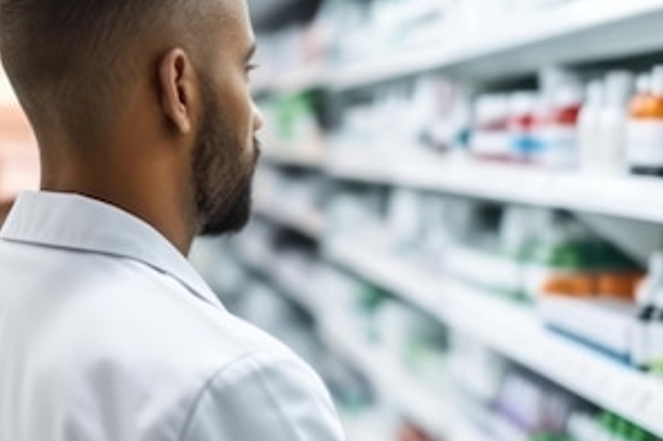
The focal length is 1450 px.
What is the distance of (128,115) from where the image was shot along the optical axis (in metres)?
1.37

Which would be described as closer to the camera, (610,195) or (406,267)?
(610,195)

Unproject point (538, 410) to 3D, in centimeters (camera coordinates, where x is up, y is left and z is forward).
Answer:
(-50, -55, 388)

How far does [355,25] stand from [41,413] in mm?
5086

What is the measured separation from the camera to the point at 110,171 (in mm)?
1375

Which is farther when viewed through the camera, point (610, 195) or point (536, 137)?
point (536, 137)

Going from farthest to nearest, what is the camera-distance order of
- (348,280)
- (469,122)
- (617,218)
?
(348,280) > (469,122) > (617,218)

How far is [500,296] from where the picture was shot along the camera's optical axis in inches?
163

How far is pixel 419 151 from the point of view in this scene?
5029mm

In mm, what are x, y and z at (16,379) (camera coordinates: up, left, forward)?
(-142, 281, 1280)

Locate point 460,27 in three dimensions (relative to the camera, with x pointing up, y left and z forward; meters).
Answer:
(0.57, -0.38, 4.37)

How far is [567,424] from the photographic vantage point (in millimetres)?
3747

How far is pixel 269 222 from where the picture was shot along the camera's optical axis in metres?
8.95

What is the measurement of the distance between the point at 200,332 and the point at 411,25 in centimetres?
397

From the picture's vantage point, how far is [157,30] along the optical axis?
1.36m

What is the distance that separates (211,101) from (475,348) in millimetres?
3182

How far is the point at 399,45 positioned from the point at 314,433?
13.5 ft

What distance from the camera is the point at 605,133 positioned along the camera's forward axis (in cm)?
322

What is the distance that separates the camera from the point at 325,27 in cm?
666

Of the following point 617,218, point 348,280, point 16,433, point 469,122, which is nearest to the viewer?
point 16,433

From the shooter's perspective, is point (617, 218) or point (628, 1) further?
point (617, 218)

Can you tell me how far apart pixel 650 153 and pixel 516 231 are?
1.35 metres

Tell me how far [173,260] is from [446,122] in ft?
11.2
